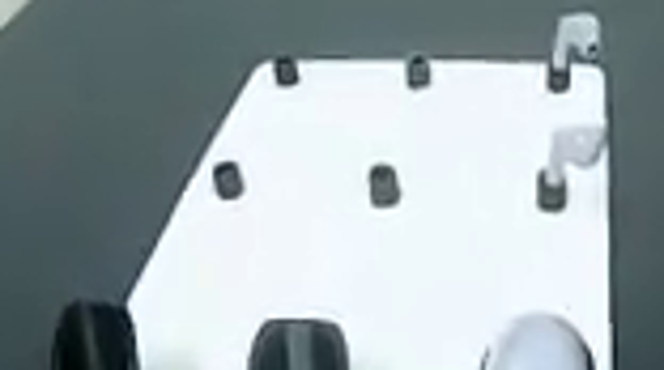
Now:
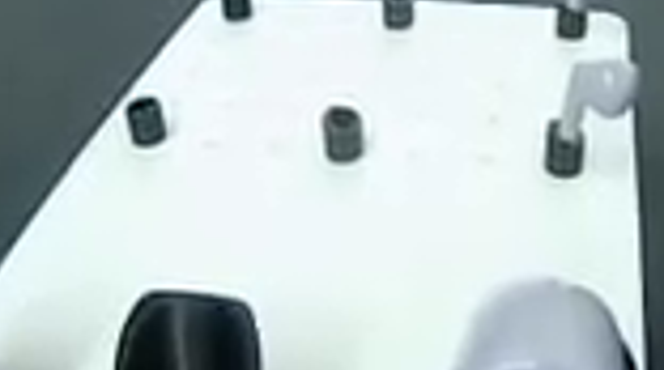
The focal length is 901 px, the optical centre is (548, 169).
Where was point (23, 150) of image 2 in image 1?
[122, 207]
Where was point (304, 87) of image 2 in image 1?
[349, 146]
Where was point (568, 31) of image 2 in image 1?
[555, 86]
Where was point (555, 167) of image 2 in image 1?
[545, 204]
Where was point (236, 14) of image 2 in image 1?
[286, 80]
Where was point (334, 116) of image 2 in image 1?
[376, 172]
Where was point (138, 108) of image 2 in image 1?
[221, 170]
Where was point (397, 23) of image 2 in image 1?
[418, 83]
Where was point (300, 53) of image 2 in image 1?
[342, 114]
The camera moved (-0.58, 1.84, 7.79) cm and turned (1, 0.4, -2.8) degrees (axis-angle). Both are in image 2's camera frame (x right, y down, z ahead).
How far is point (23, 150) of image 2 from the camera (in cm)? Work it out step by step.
Same point in image 1: (122, 207)
Lens distortion: too large to triangulate
Estimated depth ~ 25.2 cm
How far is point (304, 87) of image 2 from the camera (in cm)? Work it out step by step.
Same point in image 1: (349, 146)
Lens distortion: too large to triangulate
Estimated depth ~ 27.5 cm
